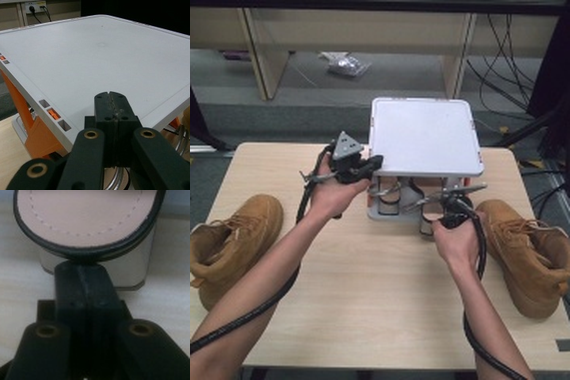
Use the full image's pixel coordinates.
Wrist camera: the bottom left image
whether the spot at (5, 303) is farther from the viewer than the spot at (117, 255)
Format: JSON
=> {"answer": true}
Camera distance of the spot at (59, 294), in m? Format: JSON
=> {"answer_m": 0.084}
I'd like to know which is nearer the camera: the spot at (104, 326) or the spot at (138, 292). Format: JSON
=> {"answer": "spot at (104, 326)"}
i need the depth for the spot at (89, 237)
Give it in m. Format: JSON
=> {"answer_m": 0.090}
